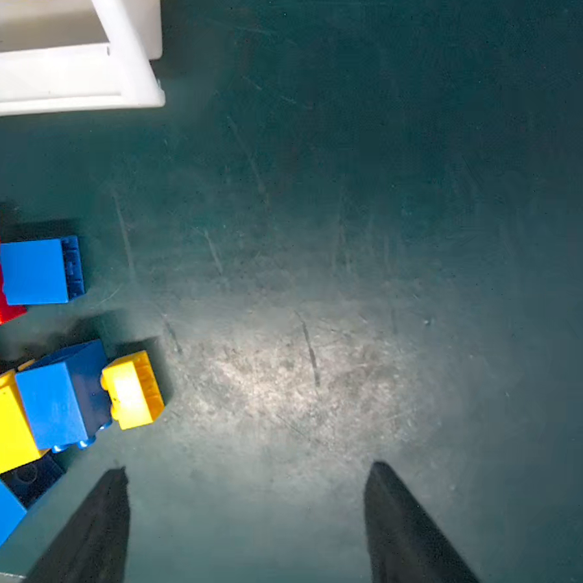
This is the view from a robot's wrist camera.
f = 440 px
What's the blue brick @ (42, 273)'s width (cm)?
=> 4.2 centimetres
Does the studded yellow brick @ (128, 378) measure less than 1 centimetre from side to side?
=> no
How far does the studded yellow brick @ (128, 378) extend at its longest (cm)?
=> 3.4 centimetres
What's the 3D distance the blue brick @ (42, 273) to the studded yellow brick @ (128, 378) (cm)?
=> 6.9 centimetres
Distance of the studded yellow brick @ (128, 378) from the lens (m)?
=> 0.224 metres
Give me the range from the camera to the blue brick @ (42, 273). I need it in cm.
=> 23.0 centimetres
